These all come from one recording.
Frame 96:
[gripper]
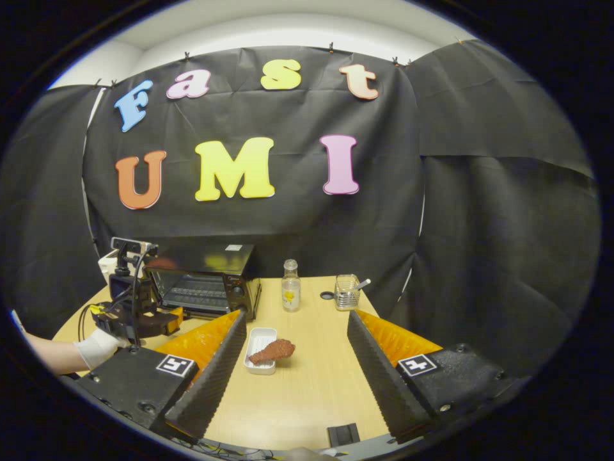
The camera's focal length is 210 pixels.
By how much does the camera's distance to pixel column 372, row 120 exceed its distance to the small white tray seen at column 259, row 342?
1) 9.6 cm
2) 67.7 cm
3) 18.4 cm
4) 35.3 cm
4
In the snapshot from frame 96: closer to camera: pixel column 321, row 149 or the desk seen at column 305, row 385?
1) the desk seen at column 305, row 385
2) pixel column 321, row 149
1
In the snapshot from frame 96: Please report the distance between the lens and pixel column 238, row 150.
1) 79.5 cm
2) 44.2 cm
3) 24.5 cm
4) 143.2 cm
1
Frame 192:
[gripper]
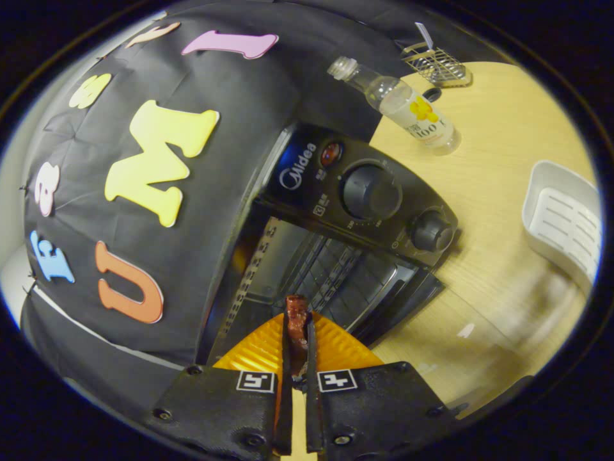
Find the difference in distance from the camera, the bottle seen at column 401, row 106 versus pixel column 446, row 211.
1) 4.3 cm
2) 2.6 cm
2
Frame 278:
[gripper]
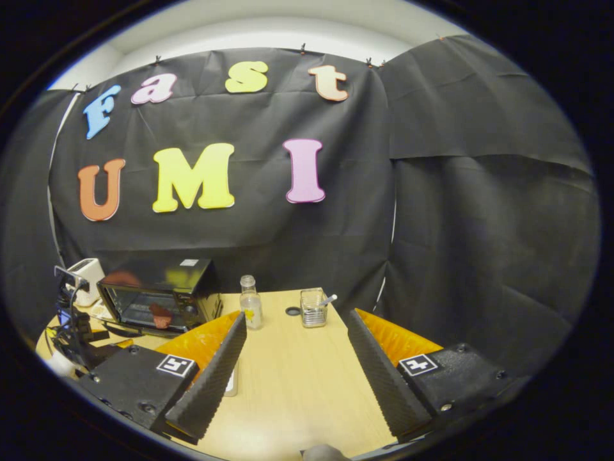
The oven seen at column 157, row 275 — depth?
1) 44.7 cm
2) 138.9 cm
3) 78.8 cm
1
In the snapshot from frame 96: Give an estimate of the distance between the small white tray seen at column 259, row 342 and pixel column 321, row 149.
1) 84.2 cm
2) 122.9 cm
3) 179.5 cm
1
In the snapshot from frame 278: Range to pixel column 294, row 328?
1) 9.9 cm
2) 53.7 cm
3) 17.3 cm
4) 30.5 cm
2
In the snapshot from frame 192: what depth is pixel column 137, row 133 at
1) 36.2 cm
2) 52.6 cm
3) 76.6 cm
1
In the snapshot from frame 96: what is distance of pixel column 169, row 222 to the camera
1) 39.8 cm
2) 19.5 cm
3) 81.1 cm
3
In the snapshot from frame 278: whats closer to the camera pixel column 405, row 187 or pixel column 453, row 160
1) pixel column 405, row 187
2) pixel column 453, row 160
2
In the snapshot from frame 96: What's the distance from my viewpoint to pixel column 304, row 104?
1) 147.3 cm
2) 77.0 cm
2
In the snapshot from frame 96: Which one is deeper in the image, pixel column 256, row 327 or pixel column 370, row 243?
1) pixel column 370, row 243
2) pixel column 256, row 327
1
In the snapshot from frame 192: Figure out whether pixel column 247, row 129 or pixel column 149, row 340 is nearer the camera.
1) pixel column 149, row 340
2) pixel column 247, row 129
2
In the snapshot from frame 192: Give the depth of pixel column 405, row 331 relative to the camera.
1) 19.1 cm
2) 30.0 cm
1
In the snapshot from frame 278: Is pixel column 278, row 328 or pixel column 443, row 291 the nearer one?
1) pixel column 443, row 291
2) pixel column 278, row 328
2
